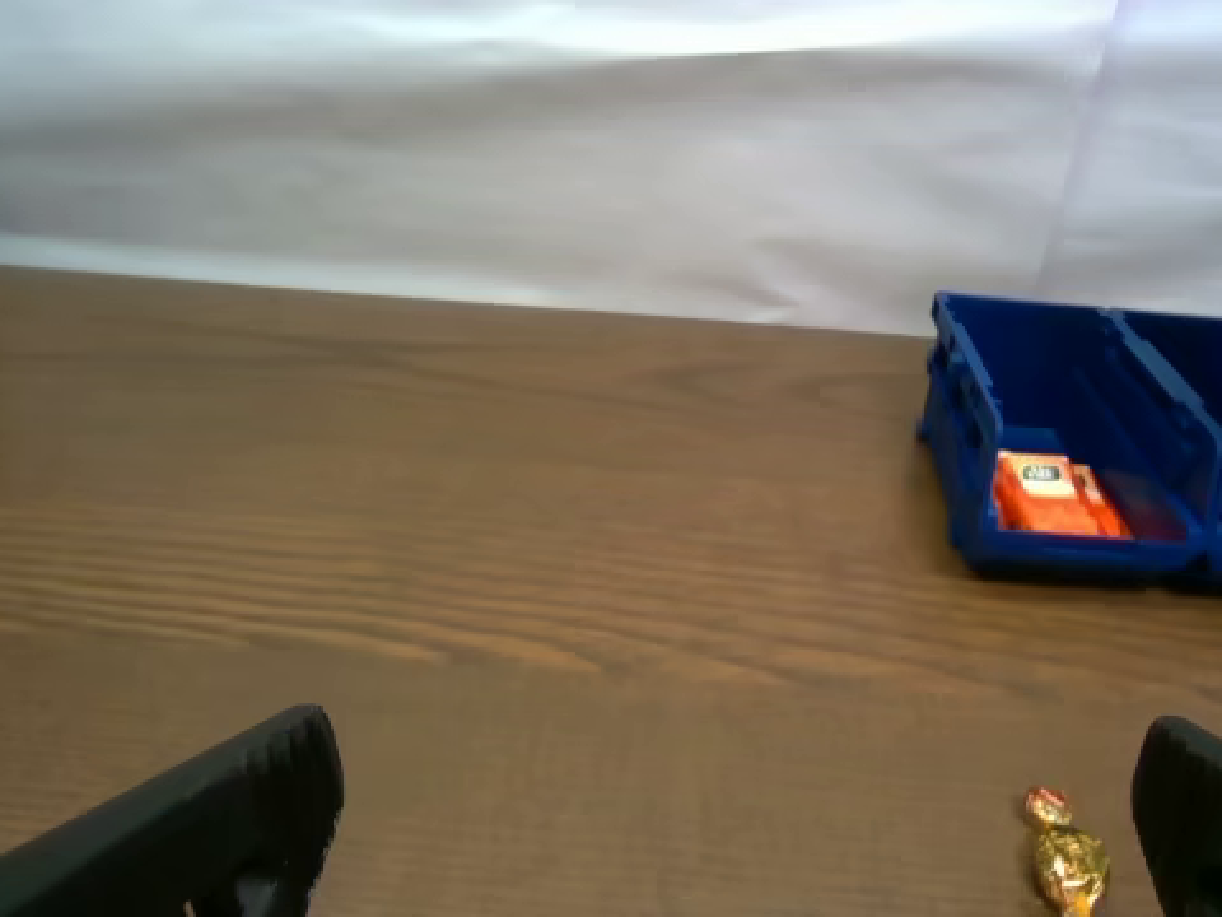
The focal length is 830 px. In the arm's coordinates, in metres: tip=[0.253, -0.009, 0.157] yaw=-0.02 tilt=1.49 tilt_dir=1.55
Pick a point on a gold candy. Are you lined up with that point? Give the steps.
Gold candy: pixel (1070, 854)
Spot straight below the gripper: below the picture
Offset right in the picture: about 0.114 m
Offset up in the picture: about 0.096 m
Picture right, in the arm's axes = (cos(yaw), sin(yaw)) = (cos(-0.02), sin(-0.02)) = (1.000, -0.020)
Picture up, in the arm's axes = (-sin(yaw), cos(yaw)) = (0.020, 1.000)
Move = offset right * picture right + offset up * picture up = 0.114 * (1.000, -0.020) + 0.096 * (0.020, 1.000) = (0.116, 0.094) m
New position = tip + move = (0.253, -0.009) + (0.116, 0.094) = (0.369, 0.085) m
Distance to move = sqrt(0.116^2 + 0.094^2) = 0.149 m
Lined up (within 0.02 m)? 0.149 >= 0.02, so no
